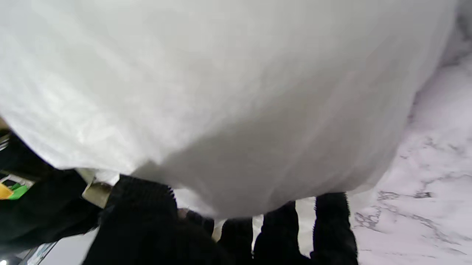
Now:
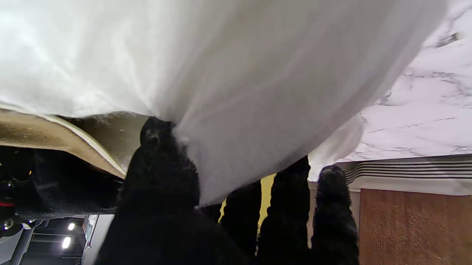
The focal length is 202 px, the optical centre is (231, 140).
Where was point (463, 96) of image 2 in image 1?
[440, 240]
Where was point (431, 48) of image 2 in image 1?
[410, 197]
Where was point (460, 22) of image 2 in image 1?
[431, 185]
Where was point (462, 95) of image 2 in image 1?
[440, 240]
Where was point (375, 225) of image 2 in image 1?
out of view
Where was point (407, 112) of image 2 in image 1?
[392, 241]
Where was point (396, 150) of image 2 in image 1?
out of view
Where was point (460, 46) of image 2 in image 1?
[433, 202]
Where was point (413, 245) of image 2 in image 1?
out of view
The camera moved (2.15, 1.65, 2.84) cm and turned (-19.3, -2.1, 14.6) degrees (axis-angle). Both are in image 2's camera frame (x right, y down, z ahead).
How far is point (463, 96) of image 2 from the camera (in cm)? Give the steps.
Same point in image 1: (440, 240)
Lens distortion: too large to triangulate
Estimated depth ≈ 18.8 cm
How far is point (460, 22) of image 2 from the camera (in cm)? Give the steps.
Same point in image 1: (431, 185)
Lens distortion: too large to triangulate
Estimated depth ≈ 12.5 cm
